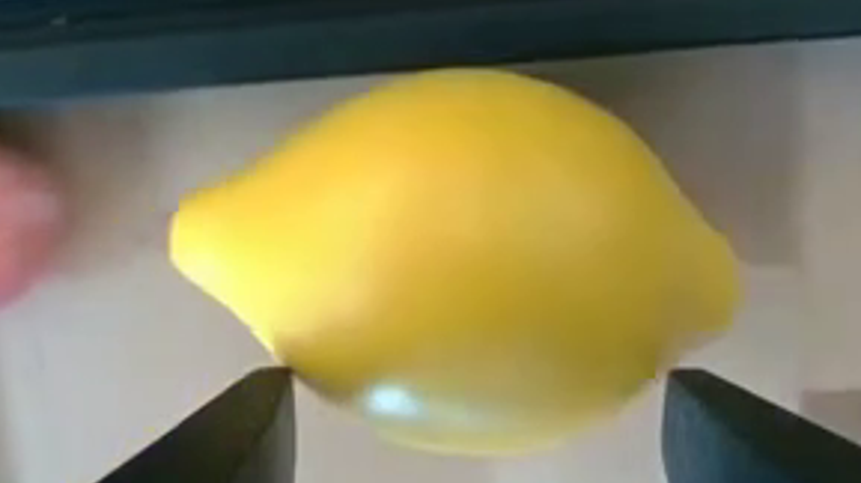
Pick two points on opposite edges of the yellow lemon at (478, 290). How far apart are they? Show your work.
Real size ≈ 4.4 cm
Edges: (339, 104), (580, 426)
Size in the image = √((580 − 339)² + (426 − 104)²) = 402 px
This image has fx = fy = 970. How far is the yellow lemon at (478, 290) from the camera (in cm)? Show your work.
Depth = focal length × real size / size in the image = 970 × 4.4 / 402 = 10.6 cm
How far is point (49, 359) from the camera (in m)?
0.149
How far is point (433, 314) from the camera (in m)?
0.099
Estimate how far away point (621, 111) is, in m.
0.128
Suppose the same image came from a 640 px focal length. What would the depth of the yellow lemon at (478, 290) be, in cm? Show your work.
Depth = focal length × real size / size in the image = 640 × 4.4 / 402 = 7.0 cm
